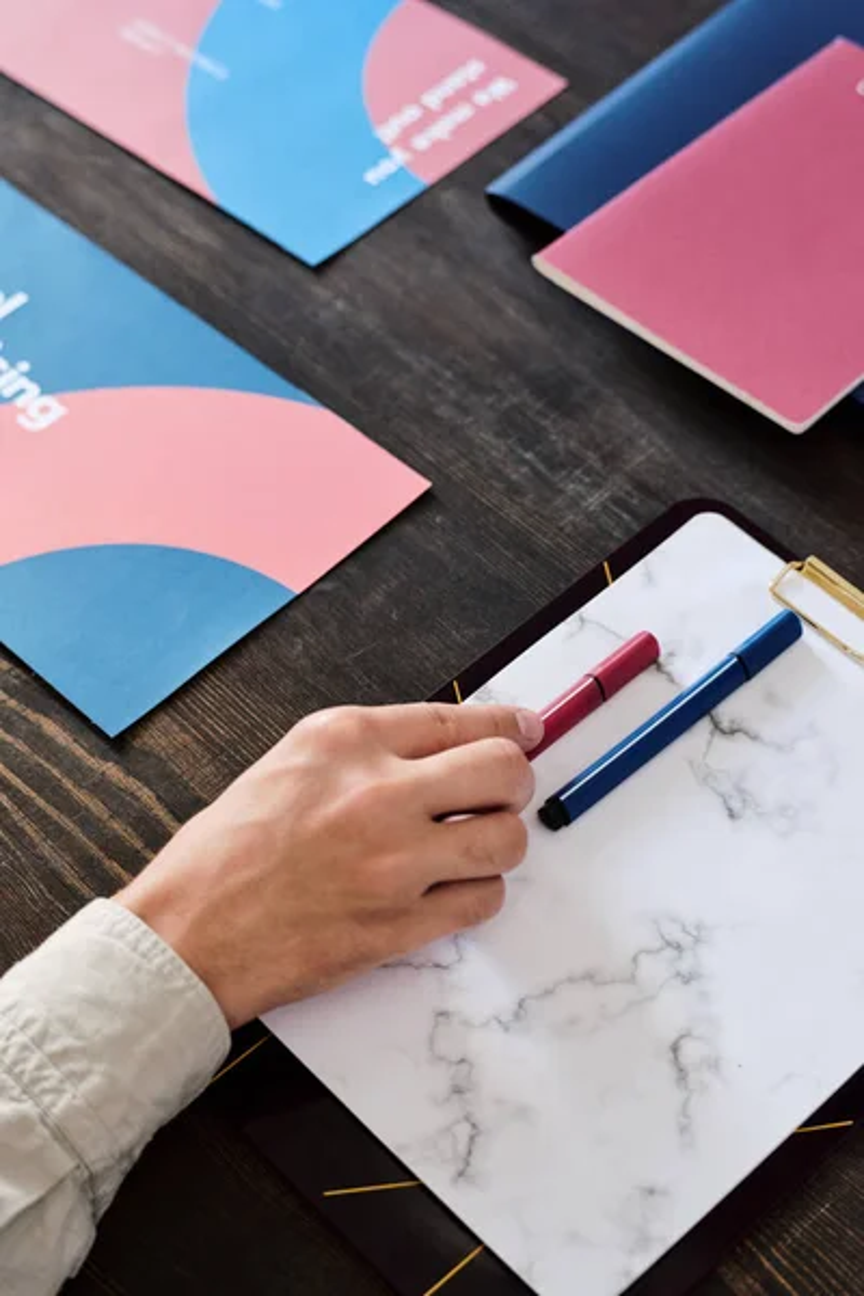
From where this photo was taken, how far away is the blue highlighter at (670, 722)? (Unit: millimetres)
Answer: 836
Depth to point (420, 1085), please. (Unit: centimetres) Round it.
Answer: 77
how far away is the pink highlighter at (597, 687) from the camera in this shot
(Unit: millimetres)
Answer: 846
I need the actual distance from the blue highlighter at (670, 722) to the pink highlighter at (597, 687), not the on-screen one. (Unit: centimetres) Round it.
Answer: 3
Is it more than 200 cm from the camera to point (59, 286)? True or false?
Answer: False
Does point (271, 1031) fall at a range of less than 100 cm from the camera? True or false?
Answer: True
